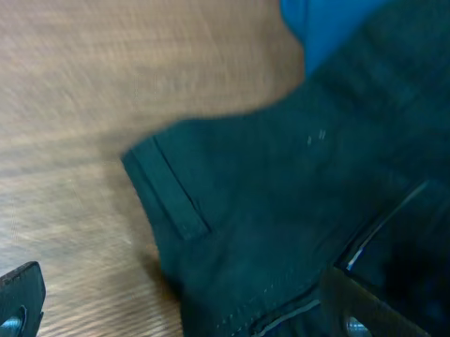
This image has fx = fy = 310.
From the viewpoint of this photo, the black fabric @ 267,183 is 6 in away.
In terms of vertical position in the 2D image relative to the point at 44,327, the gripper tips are further up.
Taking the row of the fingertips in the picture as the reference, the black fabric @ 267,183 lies above it.
